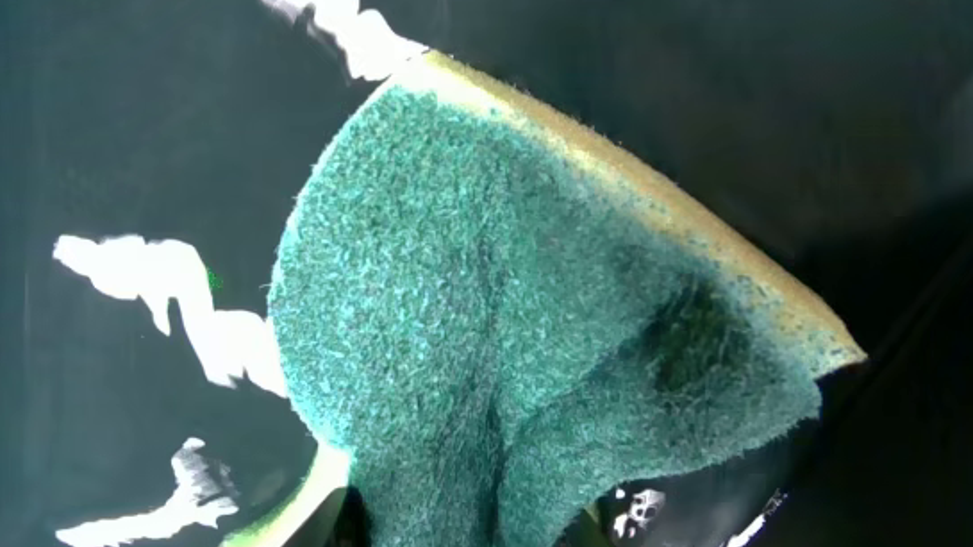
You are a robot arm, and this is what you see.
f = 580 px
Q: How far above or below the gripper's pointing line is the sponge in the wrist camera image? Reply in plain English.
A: 0.038 m up in the wrist view.
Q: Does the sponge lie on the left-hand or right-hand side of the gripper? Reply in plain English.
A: From what I can see, right.
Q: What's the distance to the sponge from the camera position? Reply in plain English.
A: Roughly 0.070 m from the viewpoint.
